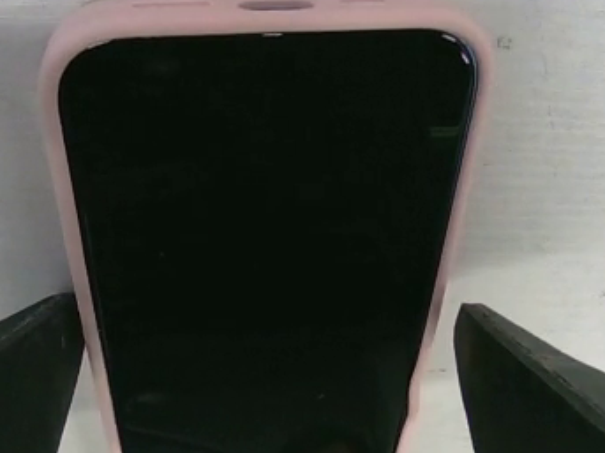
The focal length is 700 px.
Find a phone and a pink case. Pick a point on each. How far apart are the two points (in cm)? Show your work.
Phone: at (260, 148), depth ≈ 12.0 cm
Pink case: at (196, 14), depth ≈ 10.8 cm
Difference in the image plane ≈ 2.1 cm
Depth difference = 12.0 − 10.8 = 1.2 cm
Straight-line distance = √(difference in the image plane² + depth difference²) = √(2.1² + 1.2²) = 2.4 cm
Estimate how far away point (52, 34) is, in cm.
11.6
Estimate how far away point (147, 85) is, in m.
0.11
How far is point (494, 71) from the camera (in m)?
0.13
